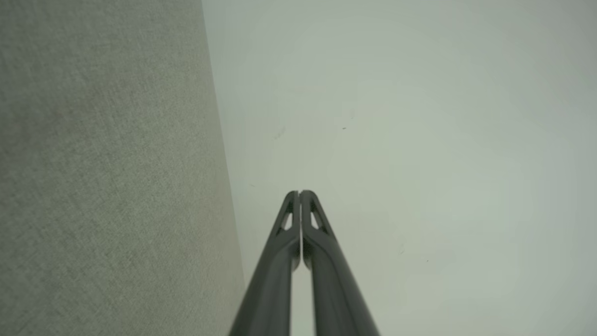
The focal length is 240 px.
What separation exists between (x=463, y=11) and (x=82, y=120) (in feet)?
1.891

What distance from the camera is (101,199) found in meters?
0.137

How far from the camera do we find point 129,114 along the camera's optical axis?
156 millimetres

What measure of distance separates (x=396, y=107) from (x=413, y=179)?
18.3cm

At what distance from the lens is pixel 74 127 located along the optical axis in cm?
11.8

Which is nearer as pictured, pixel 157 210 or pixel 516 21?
pixel 157 210

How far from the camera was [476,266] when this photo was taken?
2.167 ft

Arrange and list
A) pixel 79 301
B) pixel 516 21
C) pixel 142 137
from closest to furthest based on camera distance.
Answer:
pixel 79 301 < pixel 142 137 < pixel 516 21

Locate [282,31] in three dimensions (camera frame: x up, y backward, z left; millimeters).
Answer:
(275, -475, 33)

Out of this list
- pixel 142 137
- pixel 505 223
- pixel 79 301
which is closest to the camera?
pixel 79 301

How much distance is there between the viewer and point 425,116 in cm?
52.0

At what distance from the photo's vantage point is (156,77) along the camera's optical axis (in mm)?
184

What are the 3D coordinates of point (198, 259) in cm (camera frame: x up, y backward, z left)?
(-10.4, -27.2, 11.3)

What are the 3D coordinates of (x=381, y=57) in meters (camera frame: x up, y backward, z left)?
(0.221, -0.481, -0.167)

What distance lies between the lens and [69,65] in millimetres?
113

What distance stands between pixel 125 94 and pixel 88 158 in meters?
0.051

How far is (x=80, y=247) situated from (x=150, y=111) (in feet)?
0.335

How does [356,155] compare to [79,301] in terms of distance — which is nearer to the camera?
[79,301]

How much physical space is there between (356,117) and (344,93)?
58mm

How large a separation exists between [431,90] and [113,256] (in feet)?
1.862

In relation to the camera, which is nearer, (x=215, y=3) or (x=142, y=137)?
(x=142, y=137)

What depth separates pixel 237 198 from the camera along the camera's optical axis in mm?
677

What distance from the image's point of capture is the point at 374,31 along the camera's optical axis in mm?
463
